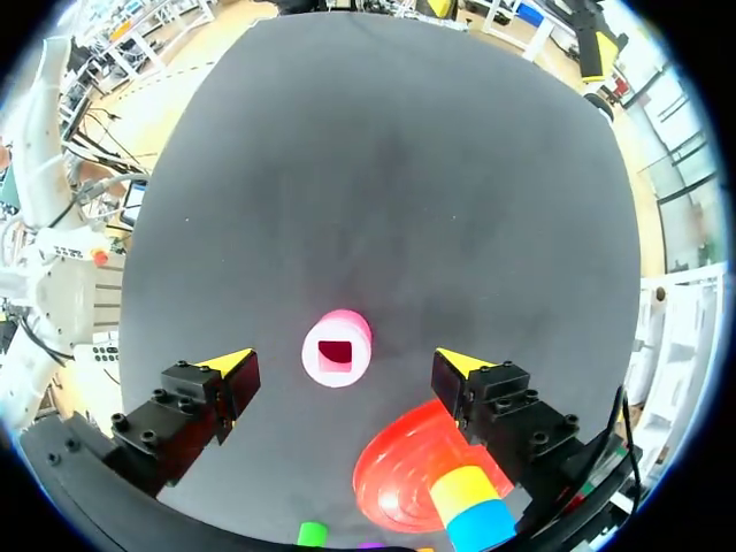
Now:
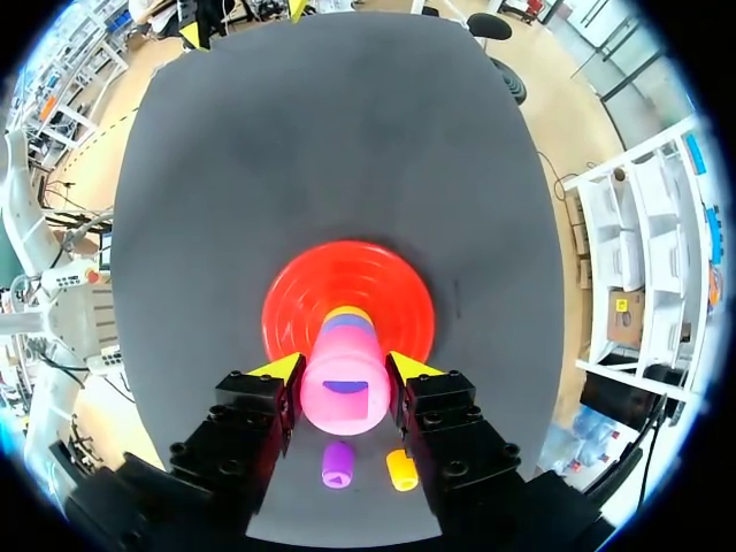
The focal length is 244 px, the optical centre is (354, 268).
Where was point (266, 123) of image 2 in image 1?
[440, 167]
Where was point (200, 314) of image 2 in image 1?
[263, 420]
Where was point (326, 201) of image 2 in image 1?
[497, 337]
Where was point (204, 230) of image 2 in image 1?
[299, 309]
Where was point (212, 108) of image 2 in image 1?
[346, 95]
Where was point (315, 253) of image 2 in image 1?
hidden
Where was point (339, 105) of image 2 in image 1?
[534, 191]
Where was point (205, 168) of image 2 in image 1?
[321, 195]
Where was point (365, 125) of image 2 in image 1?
[555, 238]
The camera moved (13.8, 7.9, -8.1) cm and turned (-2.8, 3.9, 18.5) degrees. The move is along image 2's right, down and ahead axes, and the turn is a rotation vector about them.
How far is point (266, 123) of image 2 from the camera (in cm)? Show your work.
Same point in image 1: (440, 167)
Lens distortion: too large to triangulate
Depth by eye ≈ 25.3 cm
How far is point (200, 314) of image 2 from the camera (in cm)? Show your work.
Same point in image 1: (263, 420)
Lens distortion: too large to triangulate
Depth by eye ≈ 24.2 cm
